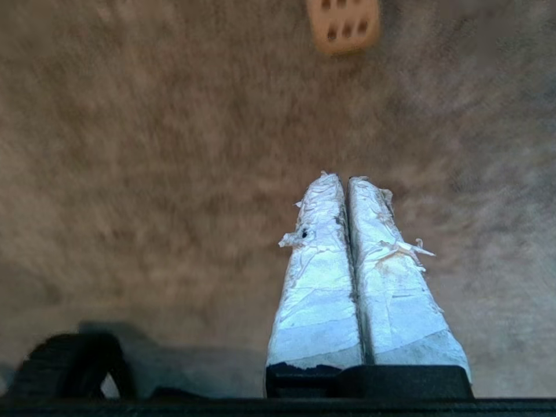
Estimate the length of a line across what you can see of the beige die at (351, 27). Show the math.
Actual size ~ 5.1 cm
Edge pixels: (311, 27), (379, 27)
Apparent size = 379 - 311 = 68 px
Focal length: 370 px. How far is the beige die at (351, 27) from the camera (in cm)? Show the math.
Distance from the camera = focal length * actual size / apparent size = 370 * 5.1 / 68 = 27.7 cm
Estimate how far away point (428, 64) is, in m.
0.332
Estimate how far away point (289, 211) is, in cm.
39.9
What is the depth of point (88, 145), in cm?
37.7
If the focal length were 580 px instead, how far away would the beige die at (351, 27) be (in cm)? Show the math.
Distance from the camera = focal length * actual size / apparent size = 580 * 5.1 / 68 = 43.5 cm
